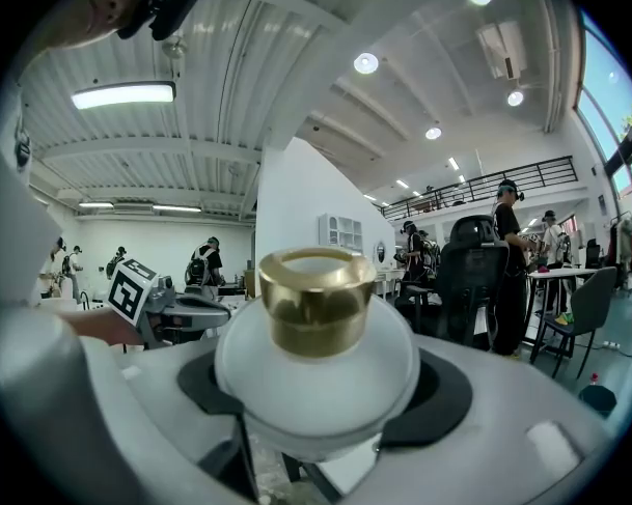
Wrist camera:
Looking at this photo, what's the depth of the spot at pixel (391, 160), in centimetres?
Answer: Roughly 534.5cm.
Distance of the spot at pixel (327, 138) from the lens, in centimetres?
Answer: About 480.8cm.
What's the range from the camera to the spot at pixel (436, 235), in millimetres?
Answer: Somewhere near 4409mm.
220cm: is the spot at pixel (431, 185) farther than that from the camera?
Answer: yep
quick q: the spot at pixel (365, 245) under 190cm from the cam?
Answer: nope
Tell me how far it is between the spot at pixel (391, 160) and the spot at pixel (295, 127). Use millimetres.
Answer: It comes to 5795mm.
